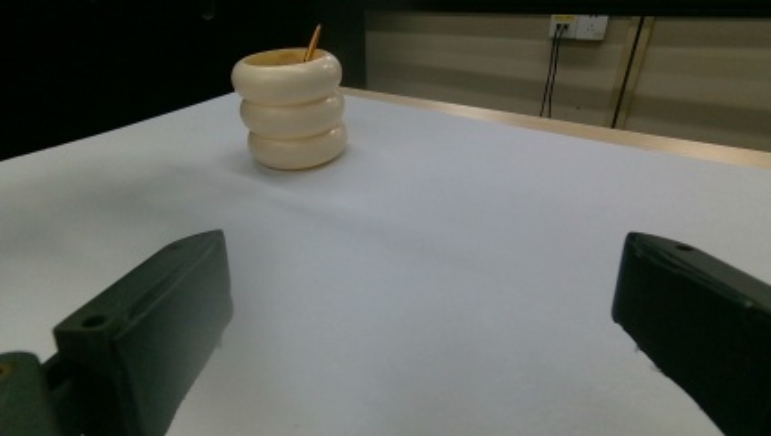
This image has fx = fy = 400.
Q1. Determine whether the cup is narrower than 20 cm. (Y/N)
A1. Y

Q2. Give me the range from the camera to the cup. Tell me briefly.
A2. Somewhere near 35.1 cm.

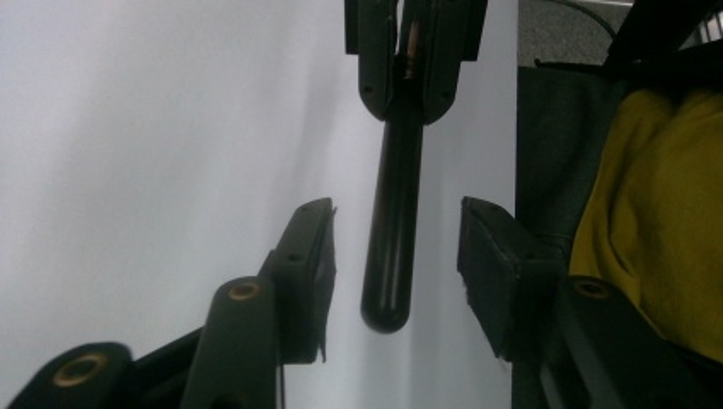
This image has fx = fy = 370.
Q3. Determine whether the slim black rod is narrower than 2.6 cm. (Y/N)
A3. Y

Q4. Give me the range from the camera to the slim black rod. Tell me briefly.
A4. Somewhere near 8.9 cm.

